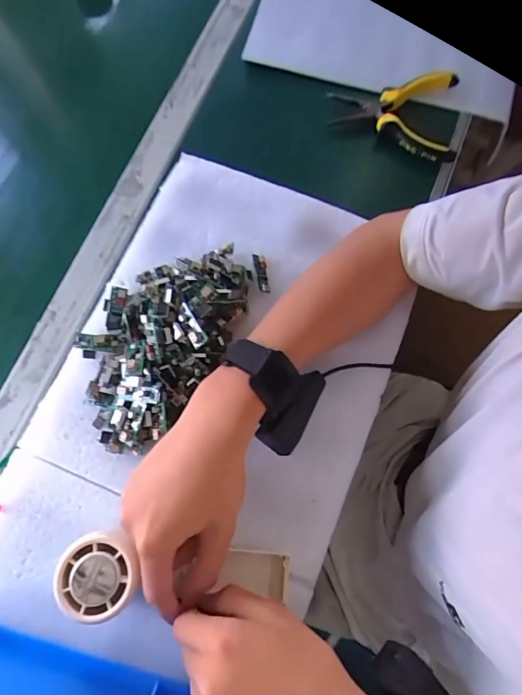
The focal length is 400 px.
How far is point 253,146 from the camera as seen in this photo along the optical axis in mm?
563

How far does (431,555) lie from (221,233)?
1.101 ft

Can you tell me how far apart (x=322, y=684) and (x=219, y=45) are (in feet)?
2.080

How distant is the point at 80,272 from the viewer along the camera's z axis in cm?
42.0

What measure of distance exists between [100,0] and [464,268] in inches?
27.49

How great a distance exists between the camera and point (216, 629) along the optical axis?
242mm

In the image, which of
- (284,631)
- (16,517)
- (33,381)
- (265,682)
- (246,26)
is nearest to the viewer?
(265,682)

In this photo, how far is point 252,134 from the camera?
0.543 metres

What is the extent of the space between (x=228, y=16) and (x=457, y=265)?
1.434 feet

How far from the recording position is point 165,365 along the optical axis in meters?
0.326

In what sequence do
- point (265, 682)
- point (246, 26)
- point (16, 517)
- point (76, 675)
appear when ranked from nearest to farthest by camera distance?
1. point (265, 682)
2. point (76, 675)
3. point (16, 517)
4. point (246, 26)

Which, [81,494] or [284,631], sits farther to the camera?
[81,494]

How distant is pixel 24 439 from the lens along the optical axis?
0.344 m

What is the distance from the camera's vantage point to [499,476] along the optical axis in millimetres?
245

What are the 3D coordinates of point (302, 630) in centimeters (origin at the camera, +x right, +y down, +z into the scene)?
(2.7, 18.2, 25.5)

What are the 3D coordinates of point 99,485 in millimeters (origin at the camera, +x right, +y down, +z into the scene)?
(-136, 117, 335)

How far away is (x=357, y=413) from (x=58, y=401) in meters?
0.267

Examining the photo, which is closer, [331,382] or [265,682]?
[265,682]

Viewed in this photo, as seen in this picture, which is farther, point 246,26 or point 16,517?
point 246,26

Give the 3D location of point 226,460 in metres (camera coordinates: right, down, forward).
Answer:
(-0.023, 0.077, 0.269)

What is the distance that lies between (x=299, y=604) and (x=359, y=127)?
0.481 m

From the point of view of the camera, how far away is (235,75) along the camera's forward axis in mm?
468

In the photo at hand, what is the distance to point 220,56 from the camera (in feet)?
1.648
